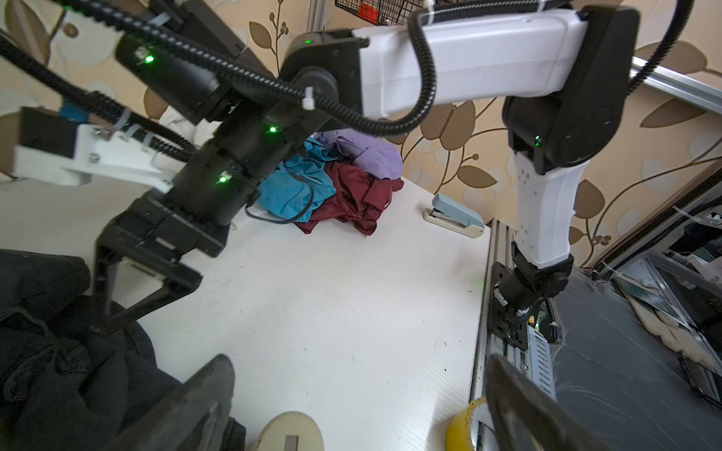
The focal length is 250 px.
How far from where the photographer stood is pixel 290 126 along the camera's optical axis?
0.198 metres

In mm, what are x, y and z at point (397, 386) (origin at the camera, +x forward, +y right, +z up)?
(331, 49, -199)

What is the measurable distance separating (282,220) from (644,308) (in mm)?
900

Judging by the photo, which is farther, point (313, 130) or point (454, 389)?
point (454, 389)

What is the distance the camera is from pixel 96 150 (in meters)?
0.191

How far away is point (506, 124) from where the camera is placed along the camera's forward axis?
299 millimetres

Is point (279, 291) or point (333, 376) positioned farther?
point (279, 291)

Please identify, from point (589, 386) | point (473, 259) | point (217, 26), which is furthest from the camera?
point (473, 259)

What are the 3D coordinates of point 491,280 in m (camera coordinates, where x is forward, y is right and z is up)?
(0.533, 0.278, -0.111)

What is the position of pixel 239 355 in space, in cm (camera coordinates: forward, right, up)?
(30.1, -14.5, -14.6)

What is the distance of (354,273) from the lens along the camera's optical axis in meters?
0.441

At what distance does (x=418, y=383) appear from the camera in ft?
1.126

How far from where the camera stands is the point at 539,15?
0.647 ft

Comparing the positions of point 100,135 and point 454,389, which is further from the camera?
point 454,389

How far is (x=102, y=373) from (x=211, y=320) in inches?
3.98

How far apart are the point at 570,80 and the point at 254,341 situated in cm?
41.4

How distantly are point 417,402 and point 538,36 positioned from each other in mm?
381

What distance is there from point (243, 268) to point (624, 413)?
25.44 inches

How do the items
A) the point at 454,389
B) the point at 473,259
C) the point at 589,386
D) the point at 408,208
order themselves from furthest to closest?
the point at 408,208, the point at 473,259, the point at 589,386, the point at 454,389

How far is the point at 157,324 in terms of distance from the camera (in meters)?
0.298

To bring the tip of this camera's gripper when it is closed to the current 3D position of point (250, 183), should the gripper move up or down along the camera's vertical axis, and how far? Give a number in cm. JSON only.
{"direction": "up", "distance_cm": 8.4}

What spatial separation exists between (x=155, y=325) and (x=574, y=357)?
663 mm

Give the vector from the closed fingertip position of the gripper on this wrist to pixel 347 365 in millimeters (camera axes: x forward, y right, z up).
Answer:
(236, -16, -122)

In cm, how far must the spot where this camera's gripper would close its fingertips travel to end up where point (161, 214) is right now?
18.3

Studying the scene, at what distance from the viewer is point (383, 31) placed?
191 millimetres

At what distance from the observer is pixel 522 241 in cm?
39.9

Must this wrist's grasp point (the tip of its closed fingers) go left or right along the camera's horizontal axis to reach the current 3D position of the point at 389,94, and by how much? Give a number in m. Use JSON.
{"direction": "right", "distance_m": 0.024}
